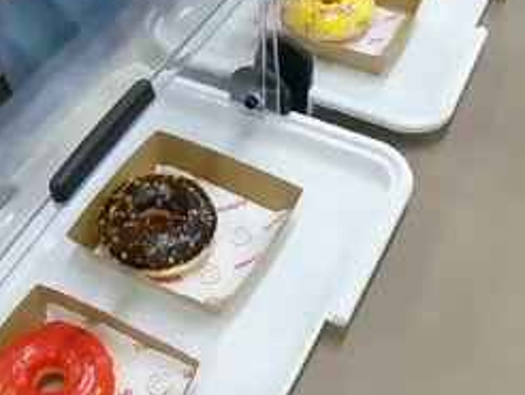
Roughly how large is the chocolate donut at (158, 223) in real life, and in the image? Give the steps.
Actual span ≈ 8.7 cm
Edge pixels: (109, 198), (207, 246)
Span in the image = √((207 − 109)² + (246 − 198)²) = 109 px
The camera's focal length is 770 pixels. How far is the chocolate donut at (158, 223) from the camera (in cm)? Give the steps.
Distance from the camera = focal length × actual span / span in the image = 770 × 8.7 / 109 = 61.5 cm
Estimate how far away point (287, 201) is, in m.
0.624
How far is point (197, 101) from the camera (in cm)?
68.7
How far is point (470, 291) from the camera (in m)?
0.601
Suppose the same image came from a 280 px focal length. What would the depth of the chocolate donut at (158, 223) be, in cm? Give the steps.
Distance from the camera = focal length × actual span / span in the image = 280 × 8.7 / 109 = 22.3 cm
